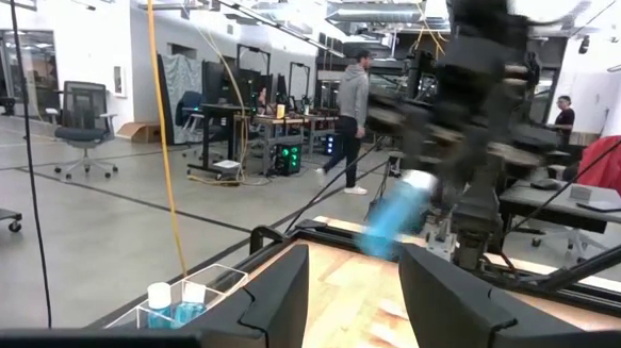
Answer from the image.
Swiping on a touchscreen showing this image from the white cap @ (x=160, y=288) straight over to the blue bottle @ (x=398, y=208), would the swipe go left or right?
Right
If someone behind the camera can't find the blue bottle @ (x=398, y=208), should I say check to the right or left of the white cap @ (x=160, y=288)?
Right
